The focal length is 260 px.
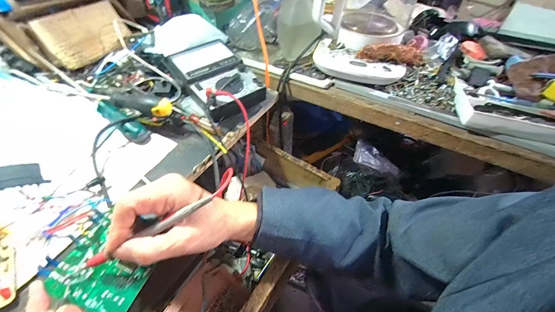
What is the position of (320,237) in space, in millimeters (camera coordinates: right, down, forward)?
(54, 103, 326)

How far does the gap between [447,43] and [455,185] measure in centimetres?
38.9

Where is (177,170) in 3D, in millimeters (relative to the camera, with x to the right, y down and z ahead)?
(-143, 21, 368)

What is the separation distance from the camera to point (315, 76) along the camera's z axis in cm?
49.5

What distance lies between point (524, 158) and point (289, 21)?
1.454 ft

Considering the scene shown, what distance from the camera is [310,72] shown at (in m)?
0.498

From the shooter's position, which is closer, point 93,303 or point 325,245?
point 93,303

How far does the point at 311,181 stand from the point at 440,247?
23.9 cm

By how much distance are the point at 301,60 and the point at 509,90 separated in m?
0.366

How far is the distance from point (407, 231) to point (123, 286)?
32.7 cm

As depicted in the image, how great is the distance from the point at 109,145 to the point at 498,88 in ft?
2.044

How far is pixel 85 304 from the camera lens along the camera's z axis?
23.7 centimetres

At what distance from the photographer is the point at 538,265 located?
198 mm

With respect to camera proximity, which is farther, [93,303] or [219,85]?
[219,85]

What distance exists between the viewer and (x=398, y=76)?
0.456 metres

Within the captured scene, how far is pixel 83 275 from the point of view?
0.249 meters

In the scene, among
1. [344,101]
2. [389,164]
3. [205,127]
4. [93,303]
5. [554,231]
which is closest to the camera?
[554,231]

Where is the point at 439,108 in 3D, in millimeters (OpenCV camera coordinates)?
(269, -78, 430)

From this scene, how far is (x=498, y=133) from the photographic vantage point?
1.275ft

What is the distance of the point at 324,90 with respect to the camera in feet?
1.580

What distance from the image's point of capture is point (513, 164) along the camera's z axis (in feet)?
1.269

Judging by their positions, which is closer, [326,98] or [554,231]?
[554,231]

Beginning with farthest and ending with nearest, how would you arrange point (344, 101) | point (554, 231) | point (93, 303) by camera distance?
point (344, 101) → point (93, 303) → point (554, 231)
